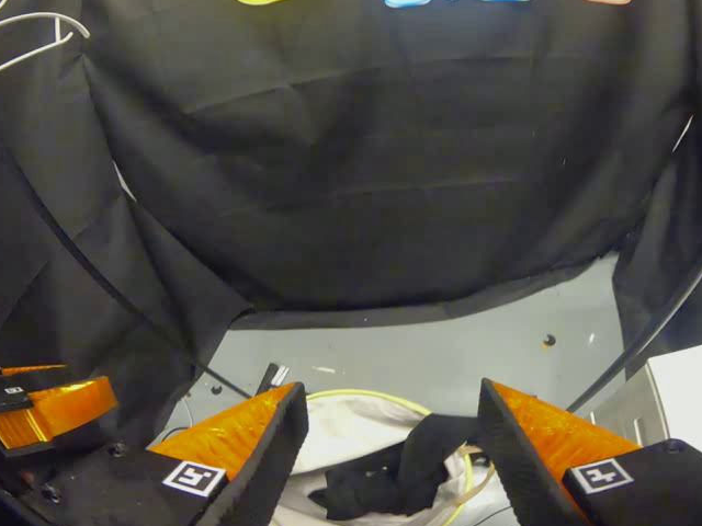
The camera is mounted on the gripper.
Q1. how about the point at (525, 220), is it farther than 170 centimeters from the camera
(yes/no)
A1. no

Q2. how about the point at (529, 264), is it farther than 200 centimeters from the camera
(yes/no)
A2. no

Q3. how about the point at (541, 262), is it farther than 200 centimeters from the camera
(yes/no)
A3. no

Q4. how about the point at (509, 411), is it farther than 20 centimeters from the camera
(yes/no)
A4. no

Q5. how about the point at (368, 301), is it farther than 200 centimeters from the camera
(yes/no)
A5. no

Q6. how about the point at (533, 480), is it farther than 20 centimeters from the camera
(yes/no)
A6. no

